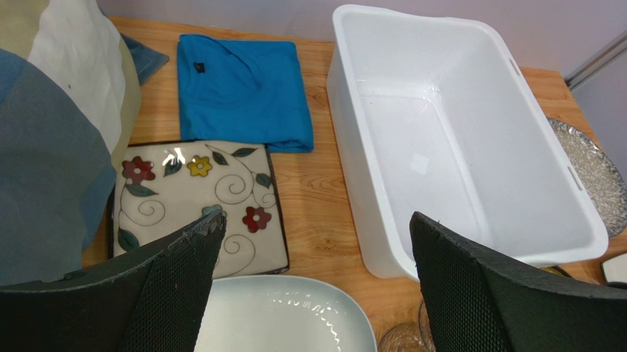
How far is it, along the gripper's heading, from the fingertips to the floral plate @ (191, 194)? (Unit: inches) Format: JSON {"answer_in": 7.4}
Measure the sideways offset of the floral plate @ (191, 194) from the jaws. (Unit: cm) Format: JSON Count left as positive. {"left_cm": 17.9}
